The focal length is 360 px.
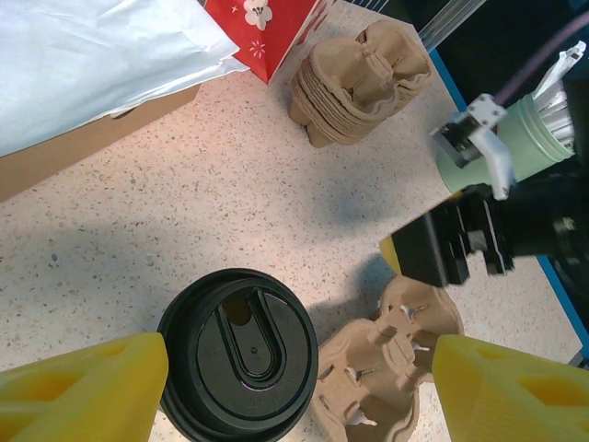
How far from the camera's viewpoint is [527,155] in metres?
0.48

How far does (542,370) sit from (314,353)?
0.13m

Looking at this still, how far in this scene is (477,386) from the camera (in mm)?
72

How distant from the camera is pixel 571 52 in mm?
445

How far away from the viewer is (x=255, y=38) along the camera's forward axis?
1.363 feet

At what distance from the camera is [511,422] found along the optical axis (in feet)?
0.20

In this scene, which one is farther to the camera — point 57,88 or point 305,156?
point 305,156

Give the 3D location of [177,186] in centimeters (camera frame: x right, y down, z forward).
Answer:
(-10.6, -3.1, 32.3)

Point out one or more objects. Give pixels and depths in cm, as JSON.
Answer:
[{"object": "takeout coffee", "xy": [237, 364], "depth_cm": 16.6}]

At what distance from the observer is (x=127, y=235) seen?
28.3 cm

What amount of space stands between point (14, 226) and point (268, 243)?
0.20 meters

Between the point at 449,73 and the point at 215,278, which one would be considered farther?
the point at 449,73

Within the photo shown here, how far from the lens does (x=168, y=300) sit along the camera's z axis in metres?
0.28

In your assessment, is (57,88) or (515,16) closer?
(57,88)

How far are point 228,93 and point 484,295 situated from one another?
1.439 ft

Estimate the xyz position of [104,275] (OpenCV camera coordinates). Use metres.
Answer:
(-0.140, 0.041, 0.262)

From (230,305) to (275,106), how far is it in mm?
314

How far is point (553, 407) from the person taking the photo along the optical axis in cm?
5.9
